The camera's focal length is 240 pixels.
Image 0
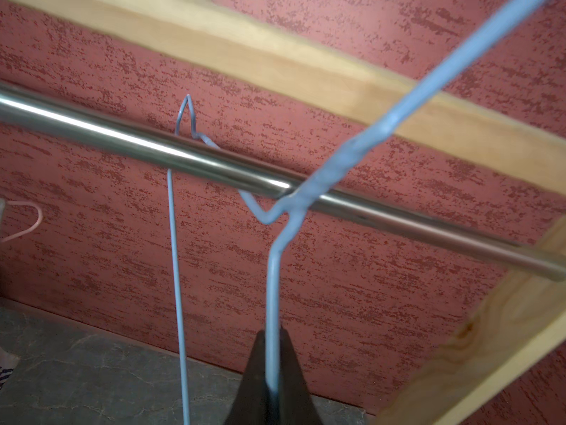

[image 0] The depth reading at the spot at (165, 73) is 0.305 meters.
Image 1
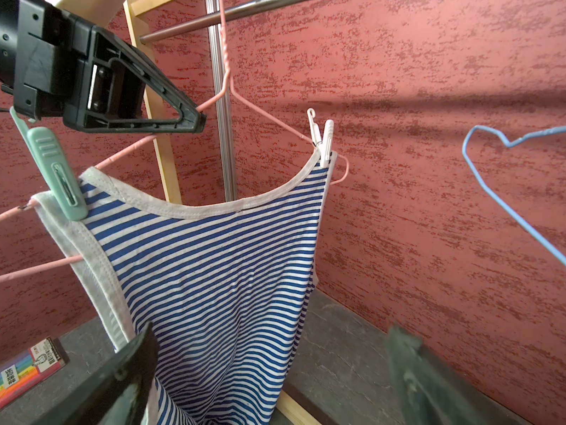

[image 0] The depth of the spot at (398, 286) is 0.441 meters.
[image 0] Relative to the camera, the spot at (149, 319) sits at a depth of 0.520 meters.
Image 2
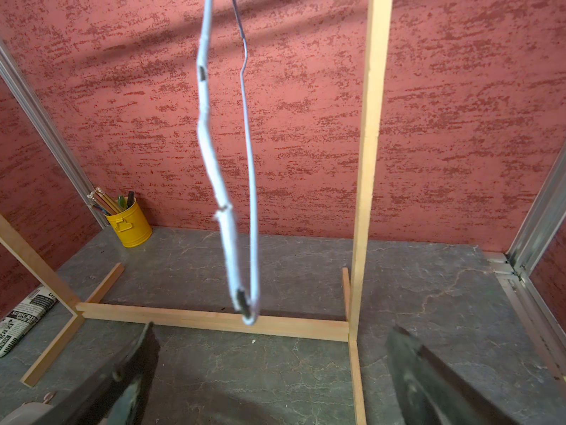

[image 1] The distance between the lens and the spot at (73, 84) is 0.153 meters.
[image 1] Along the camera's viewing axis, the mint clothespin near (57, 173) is 0.153 meters out.
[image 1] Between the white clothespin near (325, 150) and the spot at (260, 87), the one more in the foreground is the white clothespin near (325, 150).
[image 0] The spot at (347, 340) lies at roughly 0.507 meters from the camera.
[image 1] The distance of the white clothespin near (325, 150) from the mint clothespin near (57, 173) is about 0.274 meters.
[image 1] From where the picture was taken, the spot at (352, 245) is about 0.584 meters away.
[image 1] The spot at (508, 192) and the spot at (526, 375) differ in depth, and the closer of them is the spot at (508, 192).
